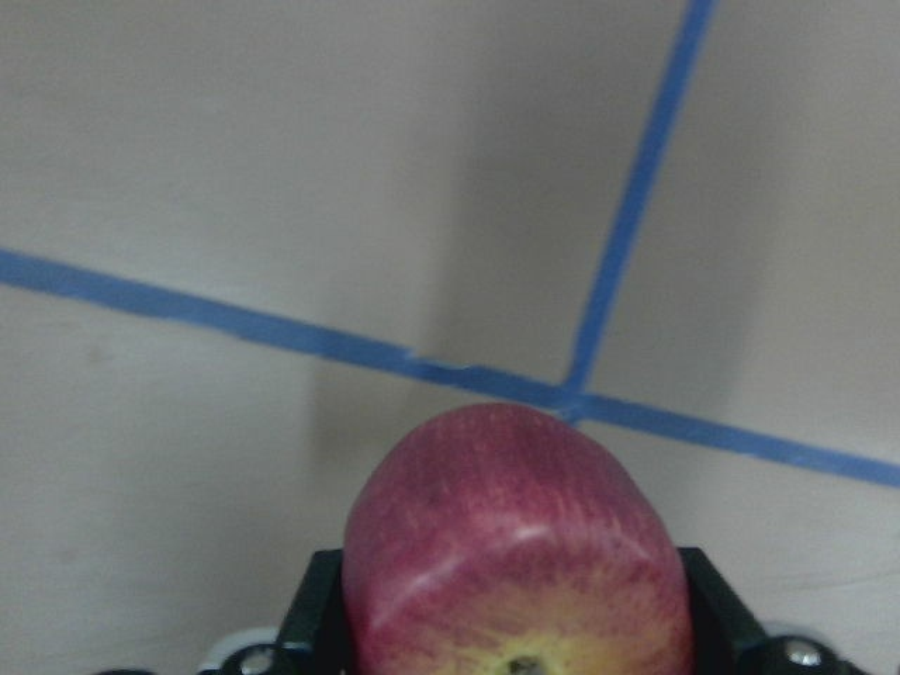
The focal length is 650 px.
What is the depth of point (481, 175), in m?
0.257
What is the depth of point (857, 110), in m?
0.300
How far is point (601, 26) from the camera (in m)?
0.263
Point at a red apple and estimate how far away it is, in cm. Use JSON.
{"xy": [508, 551], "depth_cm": 11.4}
